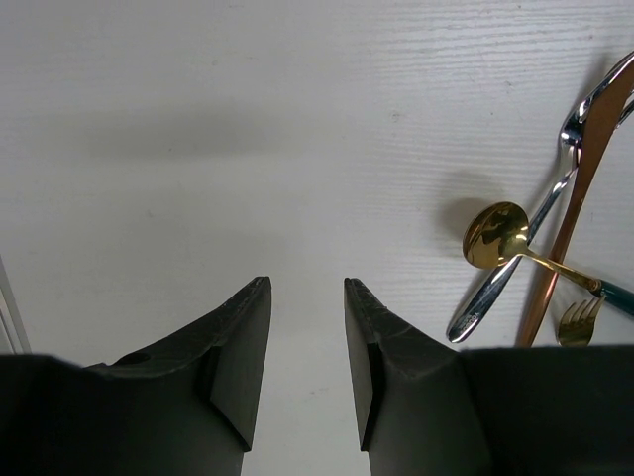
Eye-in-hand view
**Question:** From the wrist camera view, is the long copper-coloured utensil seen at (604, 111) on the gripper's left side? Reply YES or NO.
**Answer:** NO

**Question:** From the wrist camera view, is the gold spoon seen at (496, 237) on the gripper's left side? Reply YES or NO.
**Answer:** NO

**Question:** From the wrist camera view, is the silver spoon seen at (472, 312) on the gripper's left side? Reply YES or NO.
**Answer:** NO

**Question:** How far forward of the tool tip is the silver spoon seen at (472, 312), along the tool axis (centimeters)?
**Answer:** 4.1 cm

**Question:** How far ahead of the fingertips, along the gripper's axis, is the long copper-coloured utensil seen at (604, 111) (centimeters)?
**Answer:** 9.9 cm

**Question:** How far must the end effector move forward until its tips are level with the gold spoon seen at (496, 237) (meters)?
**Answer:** 0.047 m

